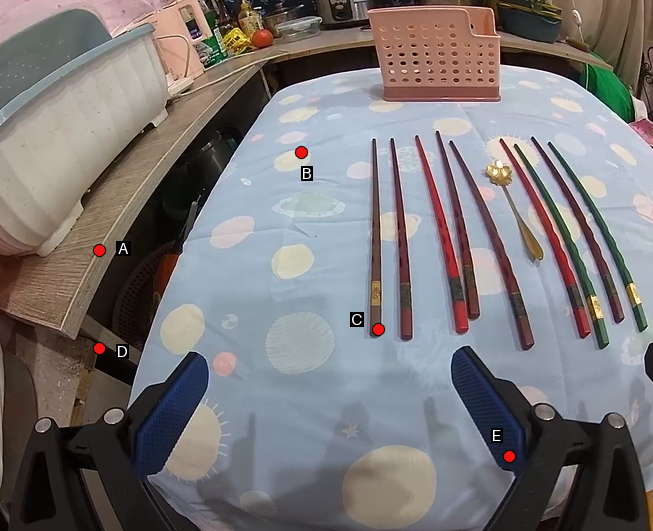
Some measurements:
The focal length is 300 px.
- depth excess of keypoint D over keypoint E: 20.1cm
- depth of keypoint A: 21.3cm
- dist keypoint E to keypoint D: 37.6cm
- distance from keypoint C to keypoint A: 24.7cm
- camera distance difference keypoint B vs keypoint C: 16.2cm
